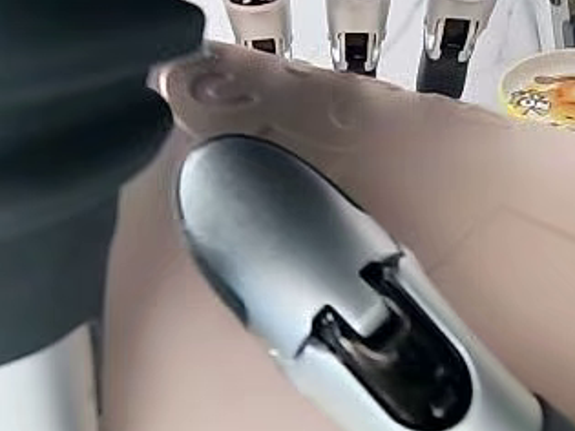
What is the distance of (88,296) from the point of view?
0.232 feet

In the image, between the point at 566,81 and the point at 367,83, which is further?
the point at 566,81

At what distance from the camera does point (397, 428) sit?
8.9 cm

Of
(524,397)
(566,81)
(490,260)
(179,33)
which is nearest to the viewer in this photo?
(179,33)

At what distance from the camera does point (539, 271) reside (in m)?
0.115

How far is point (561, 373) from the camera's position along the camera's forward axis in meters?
0.111

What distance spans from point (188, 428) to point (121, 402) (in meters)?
0.012

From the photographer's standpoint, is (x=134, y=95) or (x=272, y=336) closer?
(x=134, y=95)

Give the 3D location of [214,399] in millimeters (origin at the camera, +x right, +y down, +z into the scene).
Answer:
(-13, 32, 104)

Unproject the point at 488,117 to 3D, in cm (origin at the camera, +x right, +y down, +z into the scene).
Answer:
(4.6, -2.2, 12.9)

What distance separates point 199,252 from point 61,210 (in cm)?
4.0

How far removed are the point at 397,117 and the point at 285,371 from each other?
58 millimetres

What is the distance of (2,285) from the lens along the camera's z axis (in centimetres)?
6.1

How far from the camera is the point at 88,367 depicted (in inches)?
3.06

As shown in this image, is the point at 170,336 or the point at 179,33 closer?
the point at 179,33

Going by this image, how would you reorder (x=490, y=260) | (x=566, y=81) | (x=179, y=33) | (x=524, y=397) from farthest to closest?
(x=566, y=81), (x=490, y=260), (x=524, y=397), (x=179, y=33)

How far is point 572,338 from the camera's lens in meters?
0.112

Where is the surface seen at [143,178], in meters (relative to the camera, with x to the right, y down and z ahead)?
(-0.025, -0.006, 0.102)

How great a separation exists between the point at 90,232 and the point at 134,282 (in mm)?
34

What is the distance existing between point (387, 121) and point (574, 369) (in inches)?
2.47

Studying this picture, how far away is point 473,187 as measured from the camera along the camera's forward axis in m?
0.119

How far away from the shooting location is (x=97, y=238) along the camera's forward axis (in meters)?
0.068

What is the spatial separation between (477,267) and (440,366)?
0.104 ft
